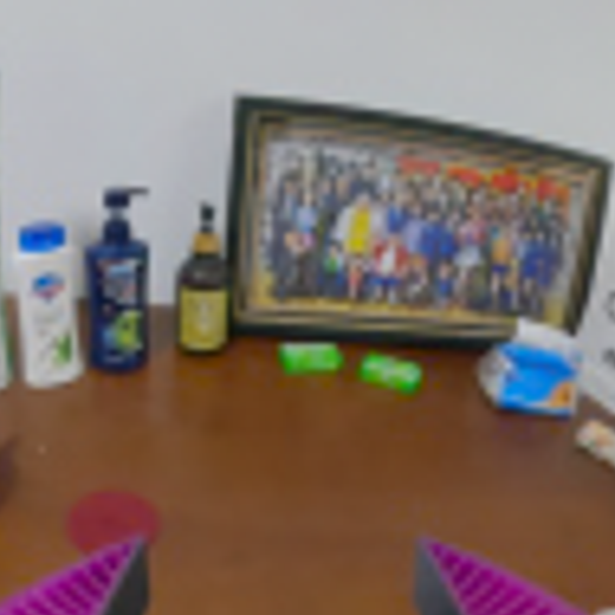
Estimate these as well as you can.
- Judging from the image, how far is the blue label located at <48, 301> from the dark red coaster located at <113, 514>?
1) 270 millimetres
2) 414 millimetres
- 1
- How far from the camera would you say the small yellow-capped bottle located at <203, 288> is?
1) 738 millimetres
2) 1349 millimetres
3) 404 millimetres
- 1
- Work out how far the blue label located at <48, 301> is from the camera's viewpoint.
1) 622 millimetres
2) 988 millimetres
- 1
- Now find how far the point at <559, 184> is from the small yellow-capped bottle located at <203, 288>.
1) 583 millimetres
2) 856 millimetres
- 1
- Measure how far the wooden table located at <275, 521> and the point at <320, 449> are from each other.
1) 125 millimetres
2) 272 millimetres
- 1
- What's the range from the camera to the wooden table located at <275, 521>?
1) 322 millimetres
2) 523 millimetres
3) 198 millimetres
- 2
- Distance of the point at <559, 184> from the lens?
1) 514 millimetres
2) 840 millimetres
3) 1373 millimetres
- 2
